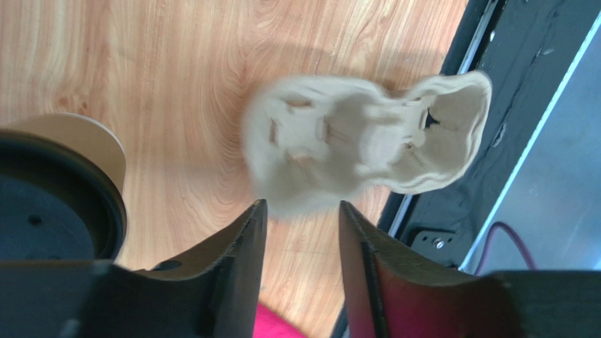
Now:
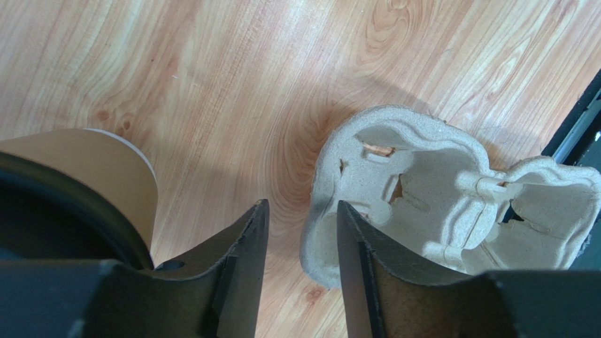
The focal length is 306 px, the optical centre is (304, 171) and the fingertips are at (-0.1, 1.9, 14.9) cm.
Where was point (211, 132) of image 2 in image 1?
[153, 98]
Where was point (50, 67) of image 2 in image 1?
[9, 71]
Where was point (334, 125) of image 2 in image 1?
[251, 72]
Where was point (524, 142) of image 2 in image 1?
[426, 55]
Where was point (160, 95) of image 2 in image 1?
[103, 76]
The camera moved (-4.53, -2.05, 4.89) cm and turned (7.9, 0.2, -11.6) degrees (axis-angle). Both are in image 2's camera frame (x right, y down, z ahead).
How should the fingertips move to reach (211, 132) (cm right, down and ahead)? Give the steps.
Match in image 1: (153, 98)
Lens distortion: small
Without the rotation = (153, 98) rotated by (-7.9, -0.2, 11.6) degrees = (169, 113)
Disparity in x = 169 - 211 = -42 px
Pixels from centre = 169 - 304 = -135 px
Depth = (focal length * move right - pixels from centre * move ahead) / disparity = (306 * (-4.53) - (-135) * 4.89) / (-42) = (-1386.18 - (-660.15)) / (-42) = -726.03 / (-42) = 17.3 cm
Right of the camera = (x - centre x) * depth / focal length = (211 - 304) * 17.3 / 306 = -5.3 cm
Down from the camera = (y - centre y) * depth / focal length = (132 - 171) * 17.3 / 306 = -2.2 cm
Offset = (right, down, depth) - fingertips = (-5.3, -2.2, 17.3) - (-0.1, 1.9, 14.9) = (-5.2, -4.1, 2.4) cm
Would closing now pinch that exact spot? no
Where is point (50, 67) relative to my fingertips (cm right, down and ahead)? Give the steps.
Match in image 1: (9, 71)
Lens distortion: small
Without the rotation = (9, 71) rotated by (-7.9, -0.2, 11.6) degrees = (42, 61)
Disparity in x = 42 - 50 = -8 px, too small to triangulate
Depth ~ 14.0 cm
Right of the camera ~ -11.8 cm
Down from the camera ~ -4.9 cm
Offset = (right, down, depth) - fingertips = (-11.8, -4.9, 14.0) - (-0.1, 1.9, 14.9) = (-11.7, -6.8, -0.9) cm
Would closing now pinch that exact spot? no
